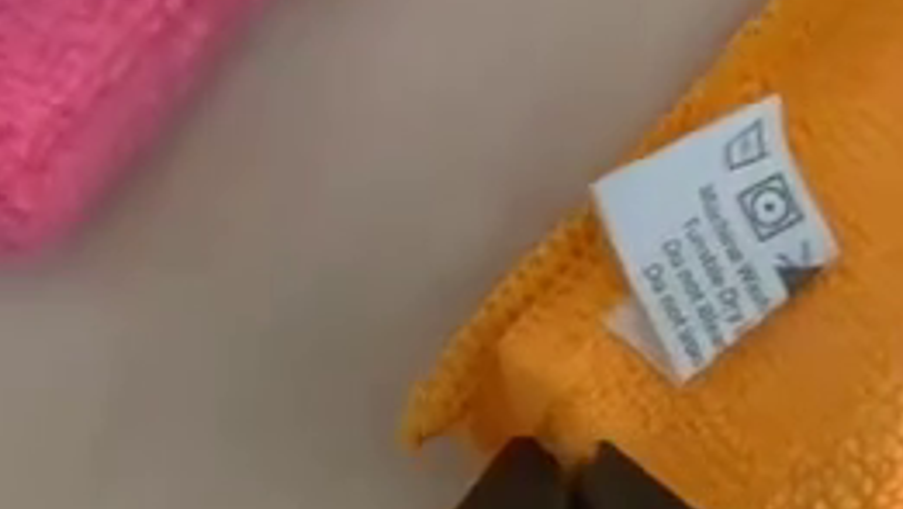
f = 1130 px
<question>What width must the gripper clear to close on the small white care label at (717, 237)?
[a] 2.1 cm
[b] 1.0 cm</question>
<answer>a</answer>
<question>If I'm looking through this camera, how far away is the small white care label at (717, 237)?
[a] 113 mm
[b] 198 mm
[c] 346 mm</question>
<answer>a</answer>
